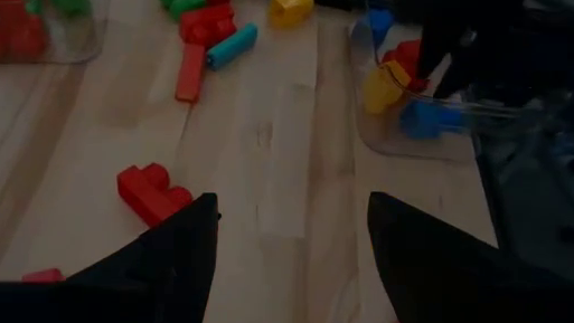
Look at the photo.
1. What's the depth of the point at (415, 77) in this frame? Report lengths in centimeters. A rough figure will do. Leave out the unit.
42
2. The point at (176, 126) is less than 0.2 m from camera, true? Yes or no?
No
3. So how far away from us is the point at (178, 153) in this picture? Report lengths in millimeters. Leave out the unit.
356
